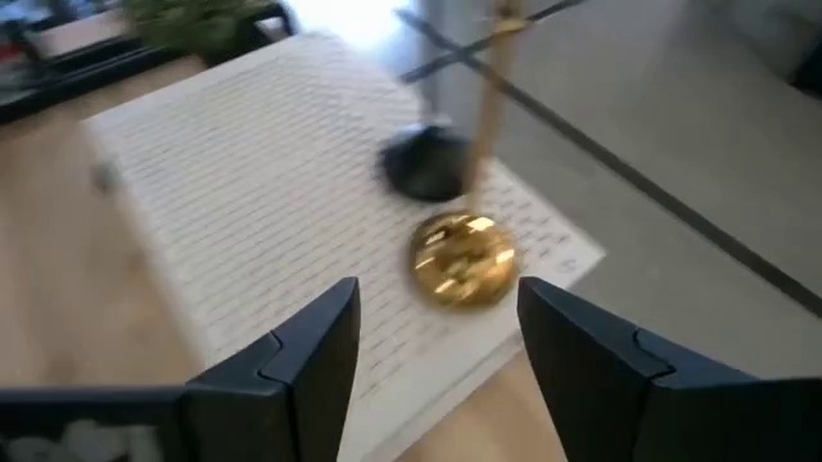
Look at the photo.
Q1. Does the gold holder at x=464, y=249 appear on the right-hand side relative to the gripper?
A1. Yes

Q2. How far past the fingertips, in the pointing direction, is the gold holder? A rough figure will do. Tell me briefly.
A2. Around 5 in to go.

